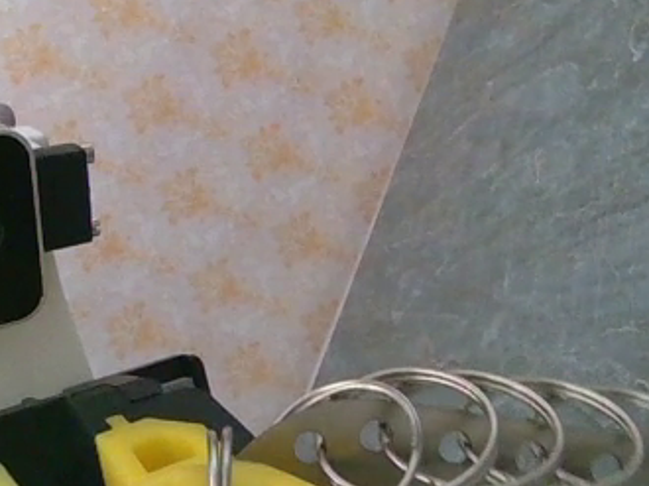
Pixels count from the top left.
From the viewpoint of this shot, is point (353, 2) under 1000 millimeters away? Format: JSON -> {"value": true}
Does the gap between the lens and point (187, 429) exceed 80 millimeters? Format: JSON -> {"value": true}
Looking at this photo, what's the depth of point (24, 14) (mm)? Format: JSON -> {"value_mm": 673}
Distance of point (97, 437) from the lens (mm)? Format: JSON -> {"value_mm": 141}
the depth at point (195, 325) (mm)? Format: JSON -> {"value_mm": 760}
